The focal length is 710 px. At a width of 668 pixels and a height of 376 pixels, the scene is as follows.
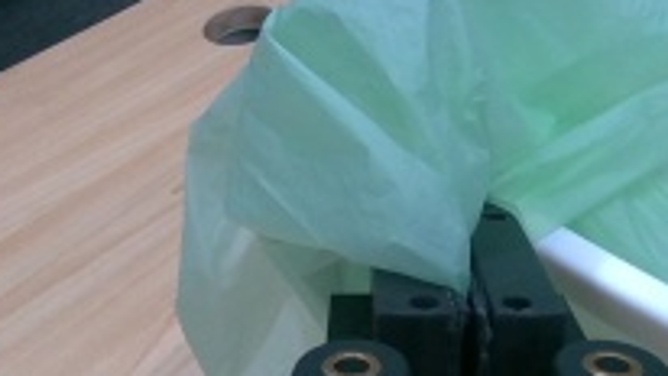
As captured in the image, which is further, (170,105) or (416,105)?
(170,105)

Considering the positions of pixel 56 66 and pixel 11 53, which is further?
pixel 11 53

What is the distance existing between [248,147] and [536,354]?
0.167ft

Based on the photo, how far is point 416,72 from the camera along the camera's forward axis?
0.328 ft

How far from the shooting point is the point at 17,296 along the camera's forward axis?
12.53 inches

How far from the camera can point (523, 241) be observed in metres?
0.101

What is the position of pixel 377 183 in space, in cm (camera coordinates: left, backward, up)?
(-0.6, -9.7, 0.1)

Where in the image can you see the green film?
(604,72)

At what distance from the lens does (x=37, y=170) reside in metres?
0.384

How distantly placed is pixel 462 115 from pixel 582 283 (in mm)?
39

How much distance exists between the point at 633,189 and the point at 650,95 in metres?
0.019

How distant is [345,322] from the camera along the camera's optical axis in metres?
0.095

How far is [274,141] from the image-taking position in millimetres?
103

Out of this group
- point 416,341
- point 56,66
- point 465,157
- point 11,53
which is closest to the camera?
point 416,341

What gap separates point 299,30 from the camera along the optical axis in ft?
0.337

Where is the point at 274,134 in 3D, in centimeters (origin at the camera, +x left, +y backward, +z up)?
(0.8, -10.3, 0.7)

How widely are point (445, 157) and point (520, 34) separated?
0.037 metres

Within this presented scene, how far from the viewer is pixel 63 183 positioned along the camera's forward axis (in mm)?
374
